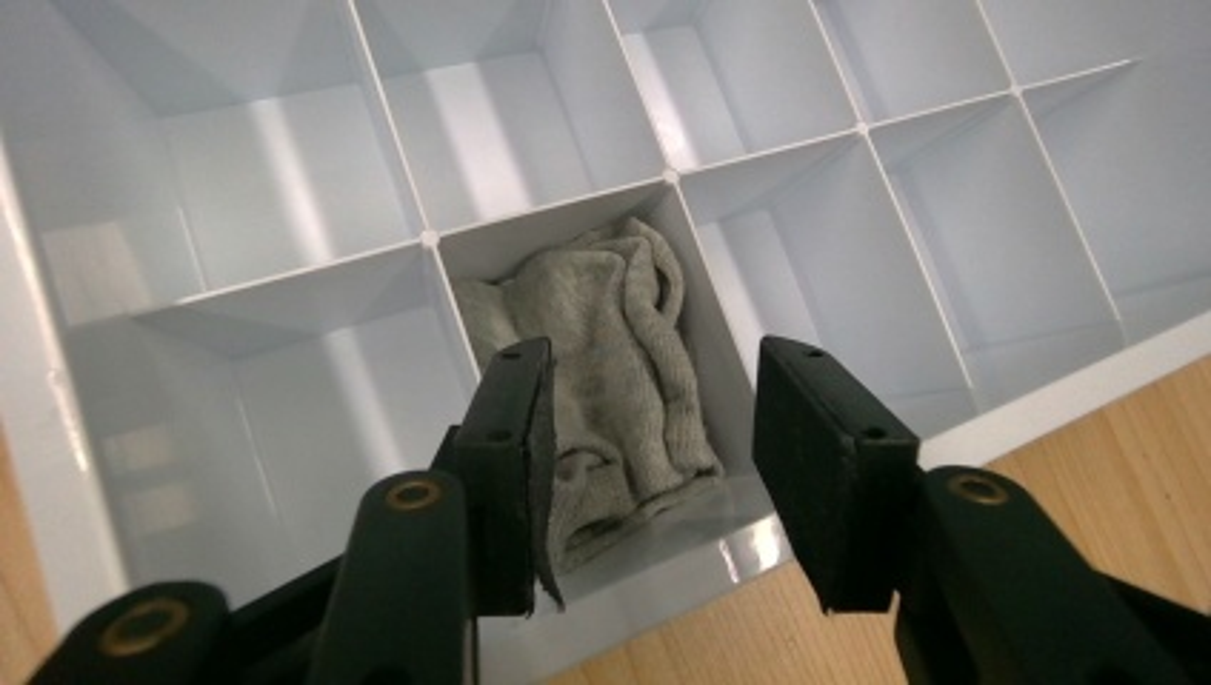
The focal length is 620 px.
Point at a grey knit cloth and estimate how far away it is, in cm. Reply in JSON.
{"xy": [595, 292], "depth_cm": 15.6}
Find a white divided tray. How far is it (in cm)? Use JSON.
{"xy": [915, 169], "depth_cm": 22.6}
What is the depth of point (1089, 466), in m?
0.233
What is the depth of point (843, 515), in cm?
6.9
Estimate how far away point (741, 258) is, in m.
0.211
